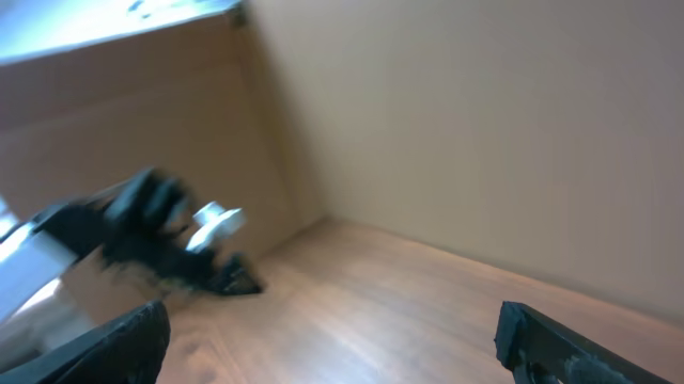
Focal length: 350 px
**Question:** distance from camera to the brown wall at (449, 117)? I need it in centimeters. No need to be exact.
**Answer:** About 74cm from the camera.

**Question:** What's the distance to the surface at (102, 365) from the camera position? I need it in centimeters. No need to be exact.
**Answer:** Depth: 7cm.

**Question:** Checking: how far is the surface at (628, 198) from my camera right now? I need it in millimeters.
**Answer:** Its depth is about 569mm.

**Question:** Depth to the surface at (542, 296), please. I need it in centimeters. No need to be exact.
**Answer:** Approximately 71cm.

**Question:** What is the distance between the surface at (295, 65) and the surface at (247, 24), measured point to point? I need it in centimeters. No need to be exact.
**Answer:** Close to 23cm.

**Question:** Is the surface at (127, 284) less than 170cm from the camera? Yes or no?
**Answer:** yes

